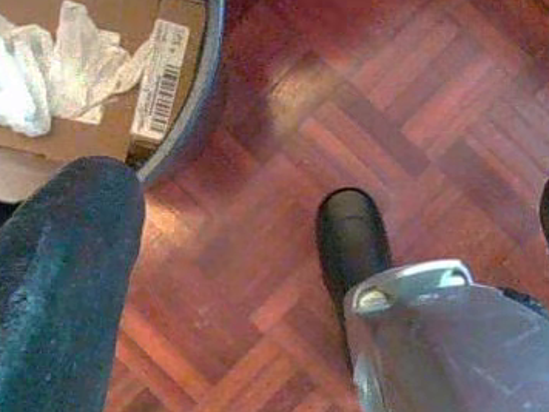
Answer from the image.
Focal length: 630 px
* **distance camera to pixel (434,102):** 62.9 cm.
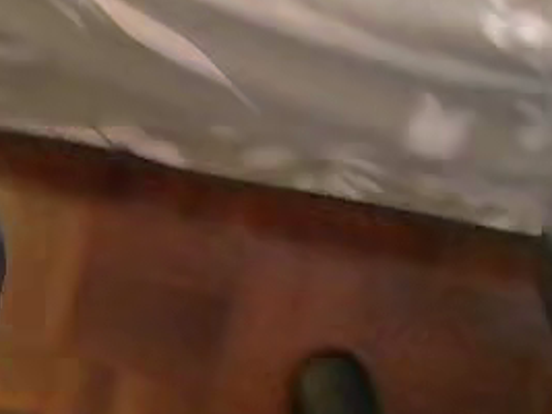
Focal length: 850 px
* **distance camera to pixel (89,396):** 65.2 cm.
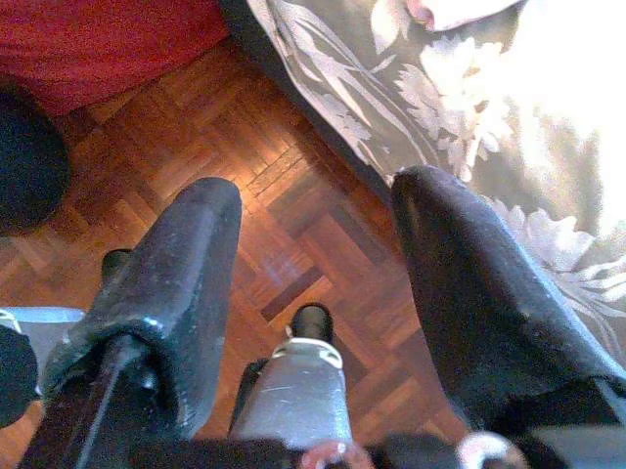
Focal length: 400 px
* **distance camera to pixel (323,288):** 67.6 cm.
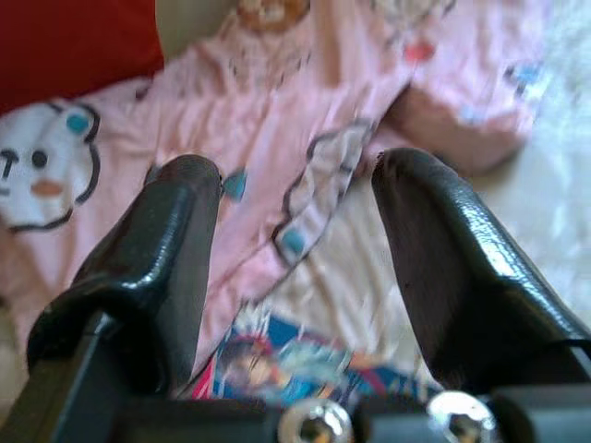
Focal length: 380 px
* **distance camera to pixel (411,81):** 47.0 cm.
